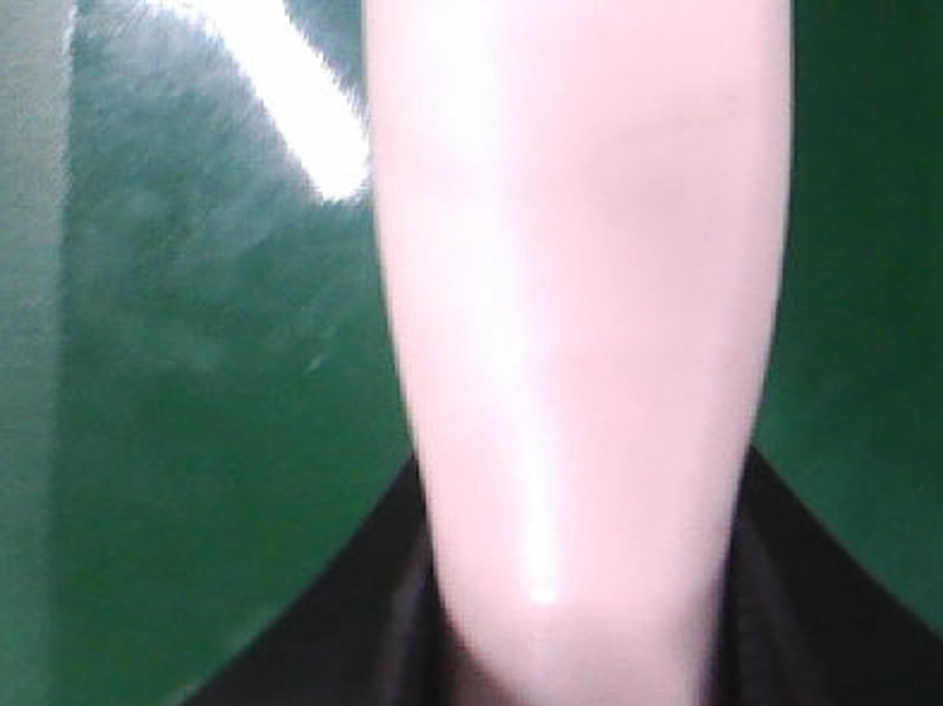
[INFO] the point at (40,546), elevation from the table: 0.0 cm.
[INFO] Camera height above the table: 23.9 cm.
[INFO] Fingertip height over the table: 12.2 cm.
